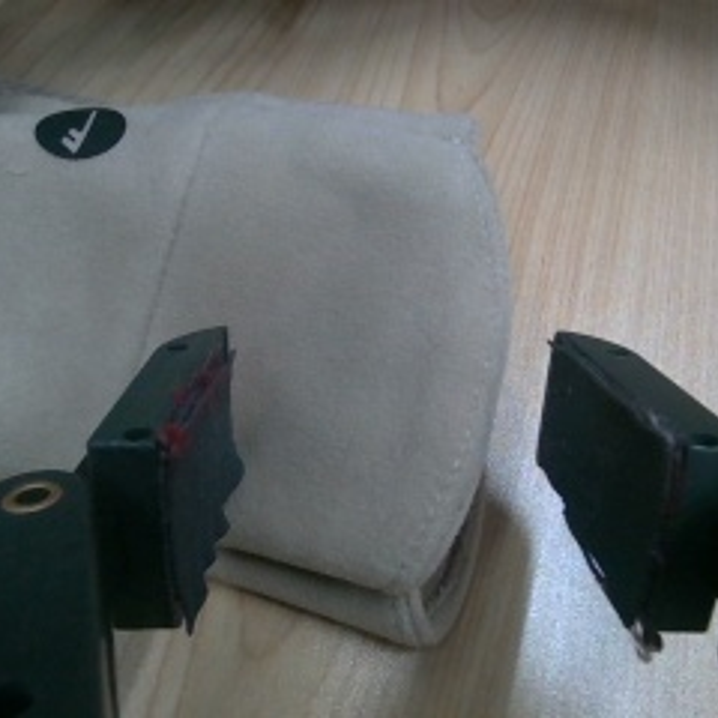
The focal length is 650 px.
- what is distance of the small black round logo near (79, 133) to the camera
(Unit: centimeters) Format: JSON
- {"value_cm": 10}
